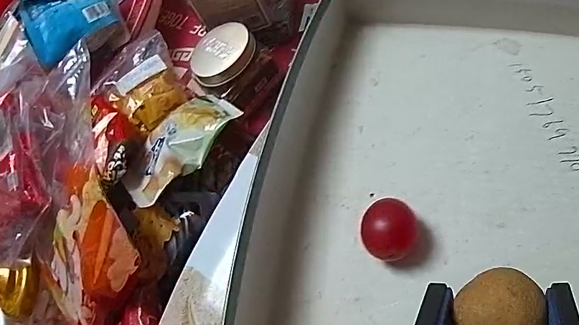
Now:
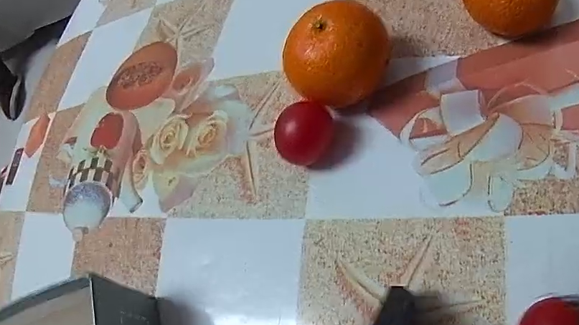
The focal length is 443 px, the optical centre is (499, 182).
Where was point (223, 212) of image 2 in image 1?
out of view
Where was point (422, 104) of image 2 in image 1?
out of view
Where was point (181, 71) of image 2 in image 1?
out of view
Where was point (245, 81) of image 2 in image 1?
out of view
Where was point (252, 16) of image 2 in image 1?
out of view
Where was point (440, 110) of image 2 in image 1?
out of view
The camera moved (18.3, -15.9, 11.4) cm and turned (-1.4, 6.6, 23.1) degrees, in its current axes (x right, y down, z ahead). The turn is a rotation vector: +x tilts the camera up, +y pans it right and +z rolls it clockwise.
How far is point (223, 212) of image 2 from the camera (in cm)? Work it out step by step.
Match in image 1: out of view, so can't triangulate
Depth by eye ≈ 13.8 cm
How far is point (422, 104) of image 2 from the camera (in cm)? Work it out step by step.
Match in image 1: out of view, so can't triangulate
Depth by eye ≈ 15.3 cm
